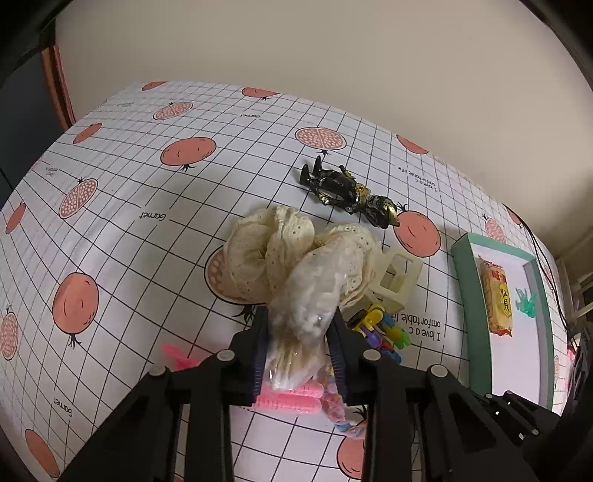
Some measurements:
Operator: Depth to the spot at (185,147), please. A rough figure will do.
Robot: Roughly 0.24 meters.
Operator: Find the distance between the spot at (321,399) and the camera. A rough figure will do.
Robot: Roughly 0.13 meters.
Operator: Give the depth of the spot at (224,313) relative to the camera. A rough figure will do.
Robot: Roughly 0.16 meters.
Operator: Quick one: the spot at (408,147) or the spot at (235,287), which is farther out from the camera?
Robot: The spot at (408,147).
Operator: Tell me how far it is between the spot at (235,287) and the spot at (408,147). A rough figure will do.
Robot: Roughly 0.35 meters.
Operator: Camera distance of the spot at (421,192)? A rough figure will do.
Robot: Roughly 0.27 meters.
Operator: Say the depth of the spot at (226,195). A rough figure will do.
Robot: Roughly 0.21 meters.
